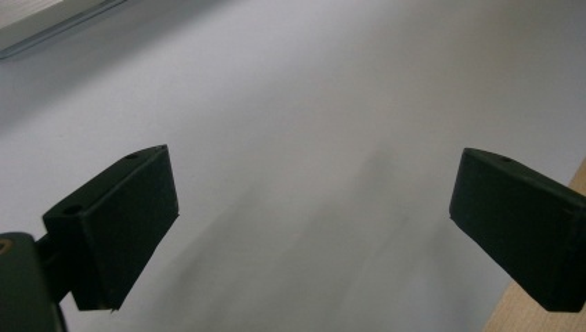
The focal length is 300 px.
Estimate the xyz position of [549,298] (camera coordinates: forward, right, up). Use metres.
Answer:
(0.066, 0.057, -0.029)

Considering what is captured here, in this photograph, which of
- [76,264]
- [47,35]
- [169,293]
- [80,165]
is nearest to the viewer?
[76,264]

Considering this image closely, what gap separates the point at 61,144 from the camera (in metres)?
0.14

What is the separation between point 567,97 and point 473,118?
0.06 m

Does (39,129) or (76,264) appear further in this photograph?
(39,129)

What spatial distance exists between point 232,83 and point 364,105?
7.1 cm

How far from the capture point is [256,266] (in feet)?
0.39

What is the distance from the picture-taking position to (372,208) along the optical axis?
133 millimetres

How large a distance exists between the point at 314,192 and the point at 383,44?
10.5 cm

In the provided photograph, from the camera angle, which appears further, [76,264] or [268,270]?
[268,270]

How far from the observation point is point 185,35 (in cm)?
17.5

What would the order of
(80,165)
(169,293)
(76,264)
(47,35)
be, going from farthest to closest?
(47,35) → (80,165) → (169,293) → (76,264)

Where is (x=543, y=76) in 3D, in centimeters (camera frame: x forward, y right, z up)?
(17.3, 14.6, 5.2)

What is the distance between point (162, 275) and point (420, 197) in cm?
11.4

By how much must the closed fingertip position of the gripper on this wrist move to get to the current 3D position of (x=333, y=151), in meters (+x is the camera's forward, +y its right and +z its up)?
(0.033, 0.010, 0.009)

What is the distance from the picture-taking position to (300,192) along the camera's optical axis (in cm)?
13.4

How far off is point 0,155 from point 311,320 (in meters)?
0.16

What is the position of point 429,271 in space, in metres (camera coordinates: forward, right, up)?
(0.121, 0.055, -0.043)

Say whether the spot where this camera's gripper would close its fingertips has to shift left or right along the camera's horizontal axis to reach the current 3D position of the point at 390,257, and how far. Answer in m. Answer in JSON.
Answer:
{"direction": "right", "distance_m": 0.030}

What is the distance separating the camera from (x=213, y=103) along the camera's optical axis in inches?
6.09

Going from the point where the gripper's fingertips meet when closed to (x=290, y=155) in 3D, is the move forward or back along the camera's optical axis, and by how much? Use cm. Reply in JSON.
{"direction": "forward", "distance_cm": 3.1}

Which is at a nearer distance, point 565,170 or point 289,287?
point 289,287

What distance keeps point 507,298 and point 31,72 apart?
24.8 centimetres

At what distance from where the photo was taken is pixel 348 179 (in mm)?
138

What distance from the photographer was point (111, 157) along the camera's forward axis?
0.454ft

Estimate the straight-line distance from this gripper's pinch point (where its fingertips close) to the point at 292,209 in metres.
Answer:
0.03

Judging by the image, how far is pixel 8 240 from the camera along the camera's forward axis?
61 mm
